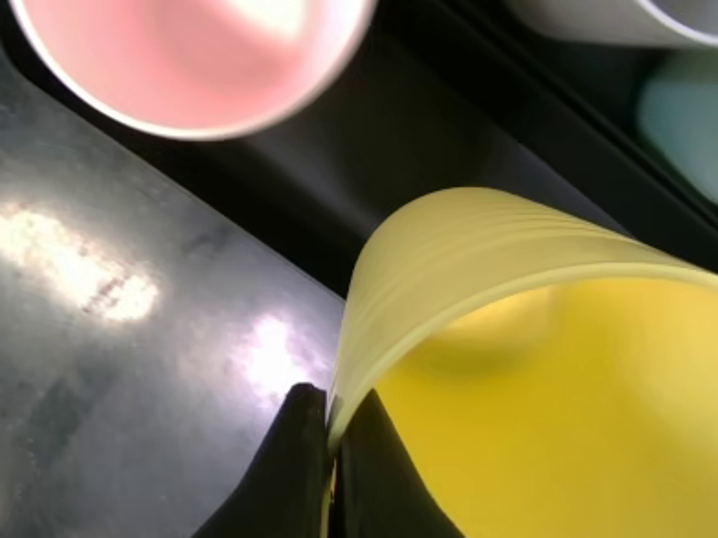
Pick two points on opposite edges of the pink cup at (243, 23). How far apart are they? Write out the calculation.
Real size ≈ 6.8 cm
Opposite edges: (19, 23), (368, 23)
Size in pixels = 368 - 19 = 349 px
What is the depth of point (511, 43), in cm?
19.6
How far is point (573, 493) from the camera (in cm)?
12.3
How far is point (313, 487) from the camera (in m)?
0.069
